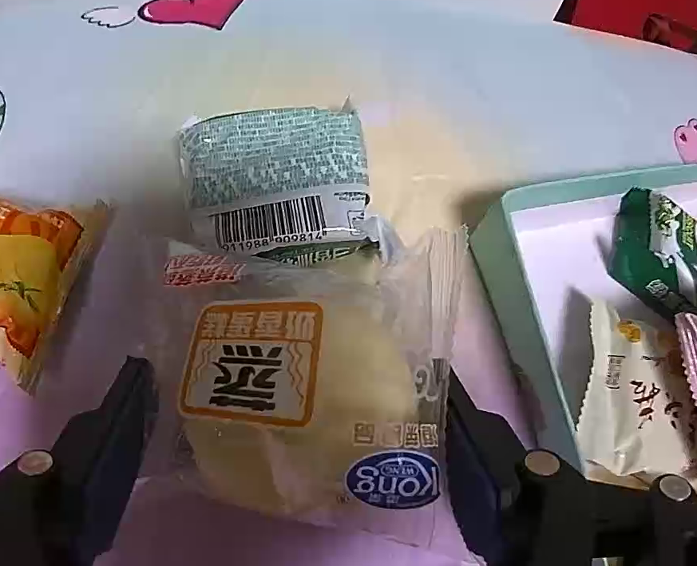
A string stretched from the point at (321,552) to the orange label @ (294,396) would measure 65 millimetres.
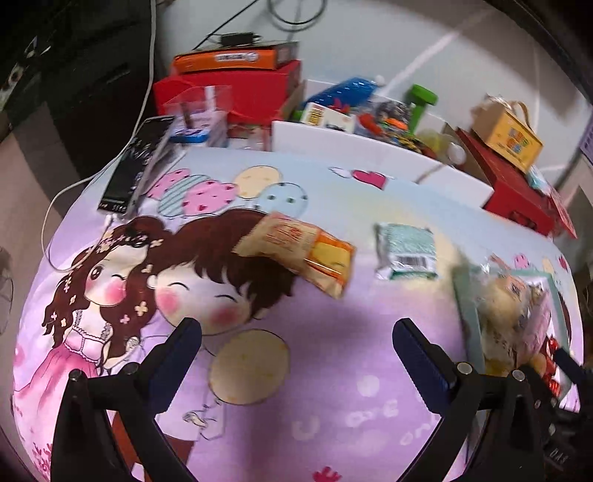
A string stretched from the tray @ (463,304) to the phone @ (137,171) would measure 424 millimetres.
